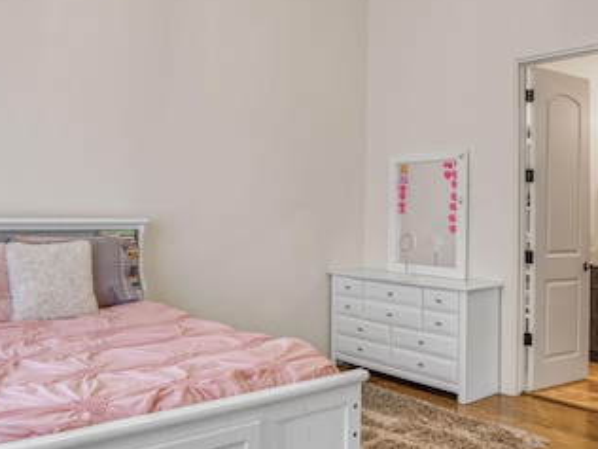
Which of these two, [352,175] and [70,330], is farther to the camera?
[352,175]

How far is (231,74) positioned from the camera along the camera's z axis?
4.39m

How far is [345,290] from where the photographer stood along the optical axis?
482 cm

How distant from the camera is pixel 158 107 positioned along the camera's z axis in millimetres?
4036

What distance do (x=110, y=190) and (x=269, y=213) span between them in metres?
1.20

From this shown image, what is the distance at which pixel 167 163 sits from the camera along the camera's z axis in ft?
13.4

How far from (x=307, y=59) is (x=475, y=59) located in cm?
123

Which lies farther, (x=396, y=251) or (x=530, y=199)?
(x=396, y=251)

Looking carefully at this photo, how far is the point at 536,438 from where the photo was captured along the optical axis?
11.0ft

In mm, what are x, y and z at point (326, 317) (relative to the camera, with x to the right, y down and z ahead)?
(217, 728, 4977)

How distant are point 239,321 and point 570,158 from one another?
2.56m

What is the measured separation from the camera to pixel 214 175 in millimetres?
4301

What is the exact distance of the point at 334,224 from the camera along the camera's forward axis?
16.4 ft

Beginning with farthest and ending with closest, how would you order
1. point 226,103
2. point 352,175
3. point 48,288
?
point 352,175
point 226,103
point 48,288

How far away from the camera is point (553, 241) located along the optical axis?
4284mm

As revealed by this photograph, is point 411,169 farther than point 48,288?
Yes

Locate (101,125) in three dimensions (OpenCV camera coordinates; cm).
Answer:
(-116, -58, 379)

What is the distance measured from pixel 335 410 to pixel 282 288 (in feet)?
8.47

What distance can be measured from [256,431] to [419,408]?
2165 millimetres

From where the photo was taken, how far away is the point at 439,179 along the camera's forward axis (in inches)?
182

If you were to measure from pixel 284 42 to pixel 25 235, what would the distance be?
7.59 feet

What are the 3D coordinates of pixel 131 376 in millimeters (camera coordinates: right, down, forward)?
(-509, 462, 1942)

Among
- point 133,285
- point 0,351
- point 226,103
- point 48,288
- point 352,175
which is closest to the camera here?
point 0,351
